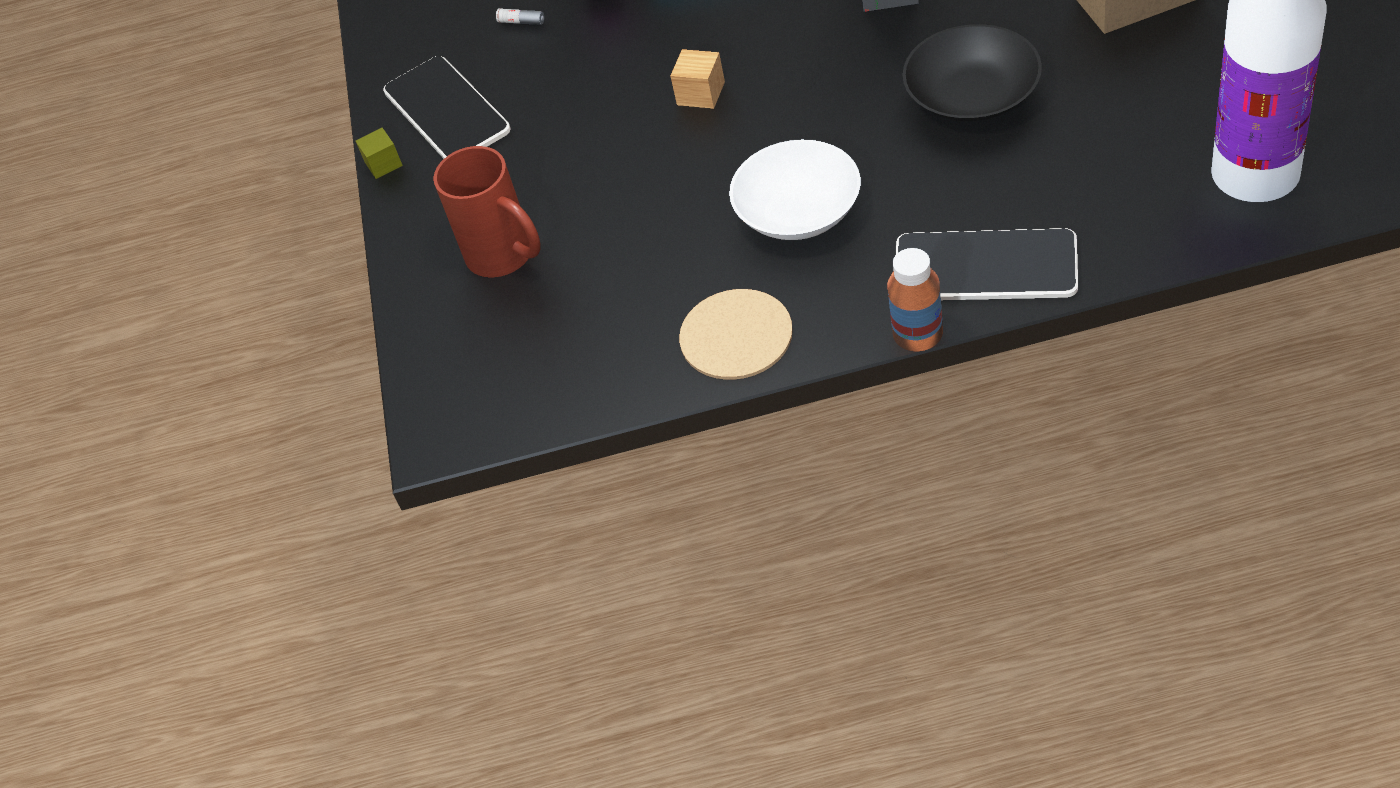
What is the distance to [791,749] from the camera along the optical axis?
6.600ft

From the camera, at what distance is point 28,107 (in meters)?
2.978

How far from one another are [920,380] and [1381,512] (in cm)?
59.6

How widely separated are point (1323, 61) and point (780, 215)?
0.527 m

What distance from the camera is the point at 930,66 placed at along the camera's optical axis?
1673 mm

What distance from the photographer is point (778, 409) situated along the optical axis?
1.495 meters

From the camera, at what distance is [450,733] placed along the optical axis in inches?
82.52

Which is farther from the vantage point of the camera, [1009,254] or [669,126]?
[669,126]

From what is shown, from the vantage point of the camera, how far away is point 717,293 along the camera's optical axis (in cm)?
154.8

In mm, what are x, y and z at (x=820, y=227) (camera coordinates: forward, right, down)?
(1535, 107, -148)

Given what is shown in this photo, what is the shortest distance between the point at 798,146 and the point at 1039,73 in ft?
0.778

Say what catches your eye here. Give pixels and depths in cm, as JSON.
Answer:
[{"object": "mug", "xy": [487, 214], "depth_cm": 154.8}, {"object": "phone", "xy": [1000, 262], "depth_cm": 151.2}]

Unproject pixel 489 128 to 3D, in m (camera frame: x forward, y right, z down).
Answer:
(1.726, -0.210, -0.265)

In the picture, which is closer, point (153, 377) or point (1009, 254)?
point (1009, 254)

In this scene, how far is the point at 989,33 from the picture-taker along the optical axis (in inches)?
65.80

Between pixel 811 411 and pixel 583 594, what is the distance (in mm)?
394

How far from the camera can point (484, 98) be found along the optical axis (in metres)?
1.757

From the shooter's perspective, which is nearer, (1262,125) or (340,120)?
(1262,125)
